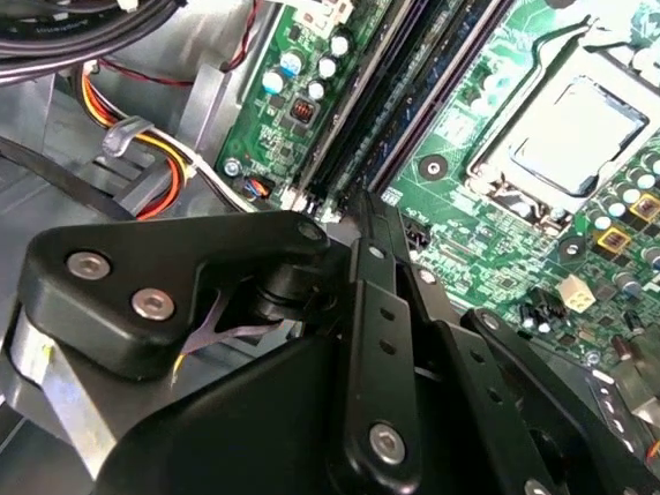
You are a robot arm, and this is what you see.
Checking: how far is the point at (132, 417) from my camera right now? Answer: The point at (132, 417) appears at a camera distance of 0.068 metres.
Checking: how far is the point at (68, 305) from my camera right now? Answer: The point at (68, 305) appears at a camera distance of 0.069 metres.
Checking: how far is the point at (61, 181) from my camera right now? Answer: The point at (61, 181) appears at a camera distance of 0.136 metres.
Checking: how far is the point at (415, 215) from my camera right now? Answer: The point at (415, 215) appears at a camera distance of 0.202 metres.
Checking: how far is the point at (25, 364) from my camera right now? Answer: The point at (25, 364) appears at a camera distance of 0.079 metres.
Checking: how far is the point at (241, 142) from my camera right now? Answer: The point at (241, 142) appears at a camera distance of 0.193 metres.
